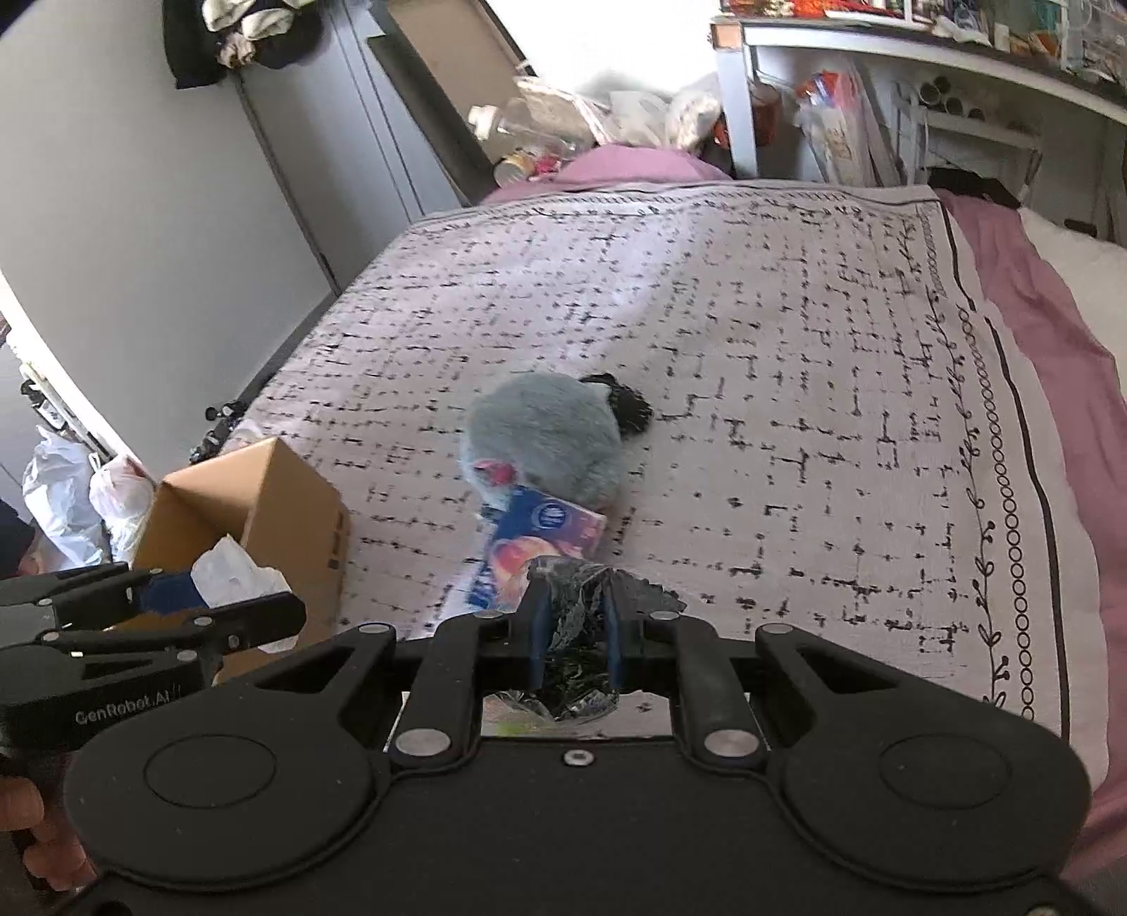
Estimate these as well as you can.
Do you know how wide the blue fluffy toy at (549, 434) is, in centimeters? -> 9.4 cm.
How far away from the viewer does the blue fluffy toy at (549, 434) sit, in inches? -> 11.2 in.
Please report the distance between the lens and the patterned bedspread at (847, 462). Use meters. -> 0.306 m.
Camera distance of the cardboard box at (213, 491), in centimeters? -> 34.9 cm.
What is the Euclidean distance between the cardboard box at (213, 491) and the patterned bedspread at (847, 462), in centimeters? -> 46.9 cm.
